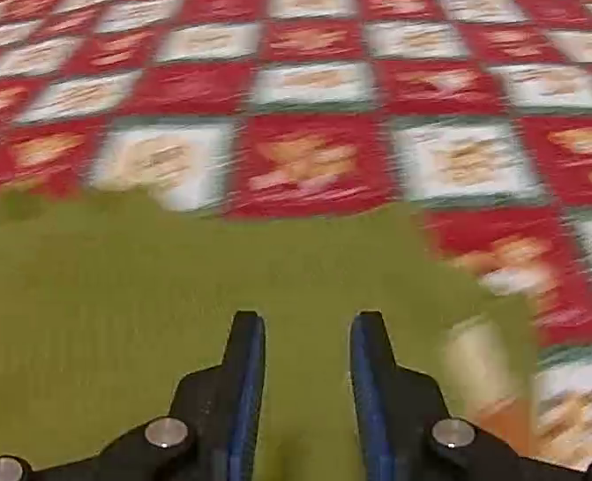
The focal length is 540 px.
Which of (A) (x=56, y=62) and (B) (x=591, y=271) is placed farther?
(A) (x=56, y=62)

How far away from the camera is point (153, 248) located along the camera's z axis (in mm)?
223

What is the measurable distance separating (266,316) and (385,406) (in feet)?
0.357

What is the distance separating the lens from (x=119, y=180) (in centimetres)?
27.2

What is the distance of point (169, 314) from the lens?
19.5 centimetres

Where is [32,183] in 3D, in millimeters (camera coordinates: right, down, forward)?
(-147, -29, 275)

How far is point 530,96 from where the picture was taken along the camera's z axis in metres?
0.320

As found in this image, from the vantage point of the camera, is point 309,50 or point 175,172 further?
point 309,50

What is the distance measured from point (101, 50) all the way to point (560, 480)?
1.439ft

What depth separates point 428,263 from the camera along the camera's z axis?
20.8 centimetres

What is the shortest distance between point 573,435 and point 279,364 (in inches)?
4.10

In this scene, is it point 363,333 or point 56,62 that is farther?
point 56,62

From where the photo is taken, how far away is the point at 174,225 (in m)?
0.234

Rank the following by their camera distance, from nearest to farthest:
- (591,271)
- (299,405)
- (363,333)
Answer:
(363,333) → (299,405) → (591,271)

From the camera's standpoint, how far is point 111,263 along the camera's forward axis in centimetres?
21.5

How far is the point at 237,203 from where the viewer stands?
257mm

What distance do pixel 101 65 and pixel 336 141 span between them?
0.689ft

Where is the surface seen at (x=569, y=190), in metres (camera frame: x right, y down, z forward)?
(0.143, -0.024, 0.256)

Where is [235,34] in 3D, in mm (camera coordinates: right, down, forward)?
(-49, -163, 408)

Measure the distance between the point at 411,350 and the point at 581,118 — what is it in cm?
22.2

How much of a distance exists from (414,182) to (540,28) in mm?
268

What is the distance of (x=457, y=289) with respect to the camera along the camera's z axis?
197mm

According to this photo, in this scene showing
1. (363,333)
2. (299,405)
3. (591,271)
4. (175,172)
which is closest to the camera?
(363,333)
